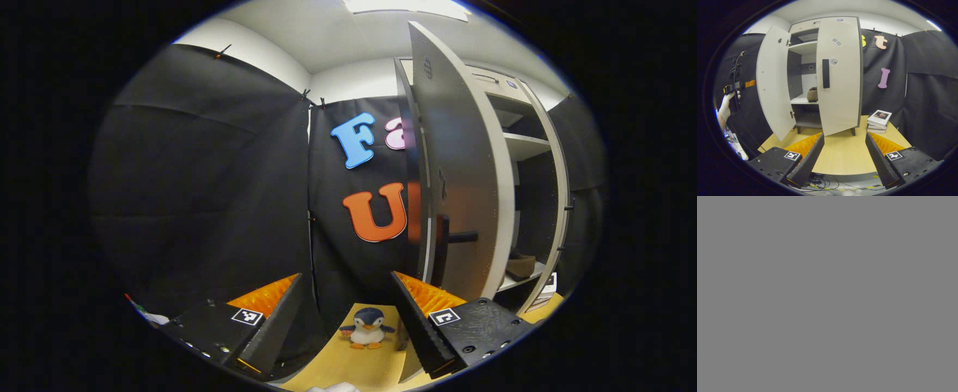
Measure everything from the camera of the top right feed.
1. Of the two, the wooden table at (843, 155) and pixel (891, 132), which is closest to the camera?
wooden table at (843, 155)
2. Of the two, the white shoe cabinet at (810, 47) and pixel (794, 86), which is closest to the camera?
white shoe cabinet at (810, 47)
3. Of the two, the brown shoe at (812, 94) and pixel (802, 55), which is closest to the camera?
brown shoe at (812, 94)
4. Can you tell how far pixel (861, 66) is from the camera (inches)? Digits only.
17.7
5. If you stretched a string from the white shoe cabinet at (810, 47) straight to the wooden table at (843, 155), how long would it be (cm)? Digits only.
86.4
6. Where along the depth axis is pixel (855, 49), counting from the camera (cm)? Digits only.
41.8
